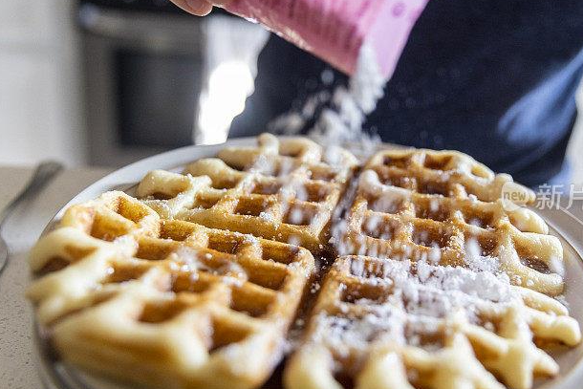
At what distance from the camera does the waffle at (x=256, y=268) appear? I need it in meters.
It's 0.298m away.
